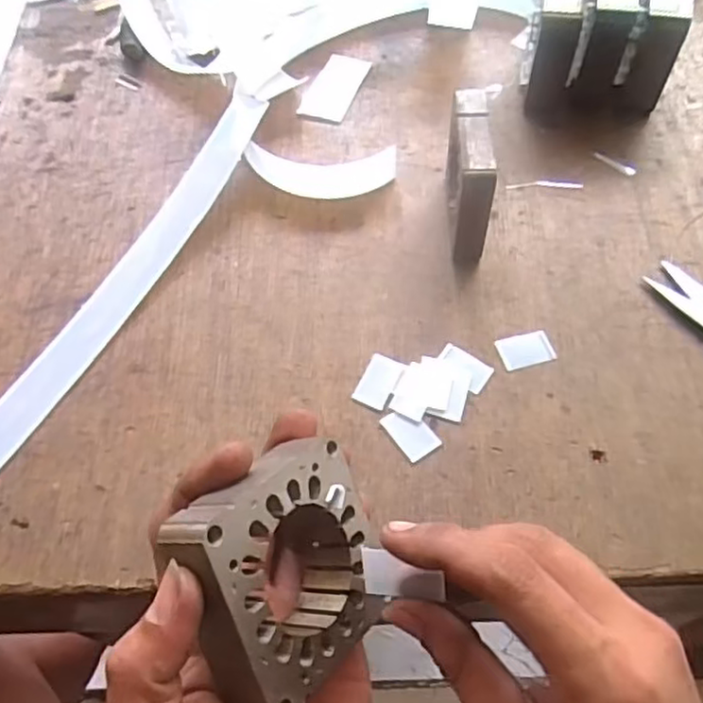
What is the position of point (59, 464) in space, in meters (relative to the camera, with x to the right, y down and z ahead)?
(-0.160, 0.062, 0.370)

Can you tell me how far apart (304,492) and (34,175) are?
0.357m

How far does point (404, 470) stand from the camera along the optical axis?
1.179 ft

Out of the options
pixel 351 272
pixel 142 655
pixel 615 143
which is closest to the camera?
pixel 142 655

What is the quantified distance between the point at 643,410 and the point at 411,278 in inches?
6.12

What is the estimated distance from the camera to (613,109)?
0.486 meters

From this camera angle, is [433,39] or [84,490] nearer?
[84,490]

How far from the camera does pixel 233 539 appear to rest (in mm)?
216

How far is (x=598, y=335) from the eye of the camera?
1.297ft

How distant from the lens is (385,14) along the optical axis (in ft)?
1.825

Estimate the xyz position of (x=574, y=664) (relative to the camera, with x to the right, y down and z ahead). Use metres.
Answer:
(0.067, 0.094, 0.203)

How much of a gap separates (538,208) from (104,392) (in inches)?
11.66

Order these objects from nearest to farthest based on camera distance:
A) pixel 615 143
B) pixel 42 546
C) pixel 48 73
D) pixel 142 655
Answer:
1. pixel 142 655
2. pixel 42 546
3. pixel 615 143
4. pixel 48 73

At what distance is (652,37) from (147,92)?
35.9cm

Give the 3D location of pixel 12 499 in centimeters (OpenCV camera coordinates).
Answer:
(-18.1, 7.9, 36.1)

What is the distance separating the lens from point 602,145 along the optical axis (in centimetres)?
47.5

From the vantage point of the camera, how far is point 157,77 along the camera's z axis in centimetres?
52.3

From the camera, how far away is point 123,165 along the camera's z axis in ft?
1.564

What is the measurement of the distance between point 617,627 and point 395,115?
1.266ft

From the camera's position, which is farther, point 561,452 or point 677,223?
point 677,223

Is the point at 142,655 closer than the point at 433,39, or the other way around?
the point at 142,655

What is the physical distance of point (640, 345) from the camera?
39.2 cm

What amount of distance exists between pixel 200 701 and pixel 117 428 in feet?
0.623
